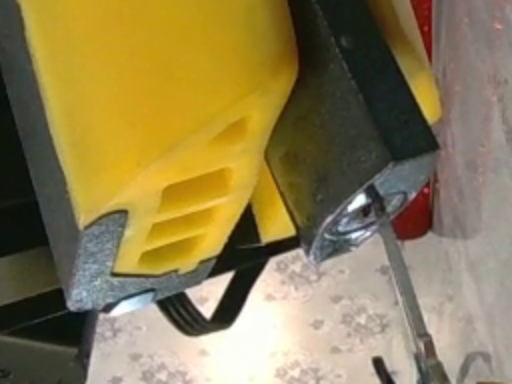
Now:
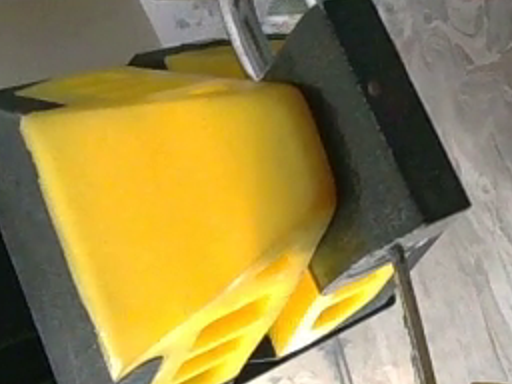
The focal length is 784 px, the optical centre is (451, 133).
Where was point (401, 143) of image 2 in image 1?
moved
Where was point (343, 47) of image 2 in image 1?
moved
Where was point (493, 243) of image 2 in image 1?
out of view
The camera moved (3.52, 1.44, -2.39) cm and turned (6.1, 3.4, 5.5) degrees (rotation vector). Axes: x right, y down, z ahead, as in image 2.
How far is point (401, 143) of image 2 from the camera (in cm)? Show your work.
In image 1: it moved, so can't triangulate
Depth by eye ≈ 7.3 cm
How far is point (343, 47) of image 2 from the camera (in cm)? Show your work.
In image 1: it moved, so can't triangulate
Depth by eye ≈ 7.3 cm
